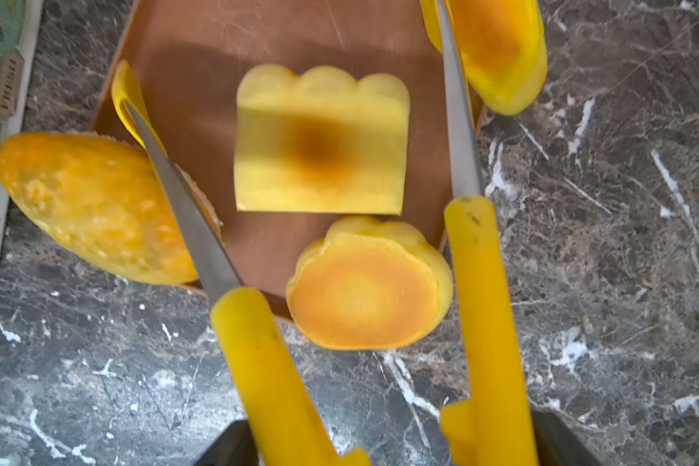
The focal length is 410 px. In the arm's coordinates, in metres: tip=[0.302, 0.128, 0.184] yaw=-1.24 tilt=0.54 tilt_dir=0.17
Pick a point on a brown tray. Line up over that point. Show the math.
Brown tray: pixel (231, 8)
Going straight down, the gripper lands at: (373, 325)
Offset right in the picture: about -0.091 m
Offset up in the picture: about 0.175 m
Picture right, in the arm's axes = (cos(yaw), sin(yaw)) = (cos(-1.24), sin(-1.24)) = (0.325, -0.946)
Picture up, in the arm's axes = (-sin(yaw), cos(yaw)) = (0.946, 0.325)
Move = offset right * picture right + offset up * picture up = -0.091 * (0.325, -0.946) + 0.175 * (0.946, 0.325) = (0.136, 0.143) m
Goal = tip + move = (0.302, 0.128) + (0.136, 0.143) = (0.438, 0.271) m
Distance to move = sqrt(0.136^2 + 0.143^2) = 0.197 m
Already lined up (within 0.02 m)? 0.197 >= 0.02, so no
